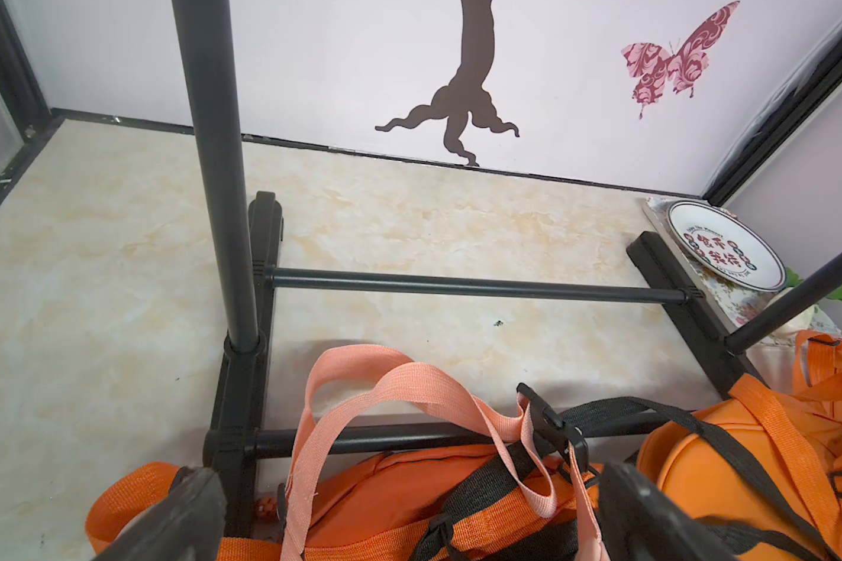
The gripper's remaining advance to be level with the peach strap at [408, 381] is 0.179 meters.
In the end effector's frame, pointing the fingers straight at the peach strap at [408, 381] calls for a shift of 0.002 meters to the right and 0.126 meters down.
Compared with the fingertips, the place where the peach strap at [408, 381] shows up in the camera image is higher.
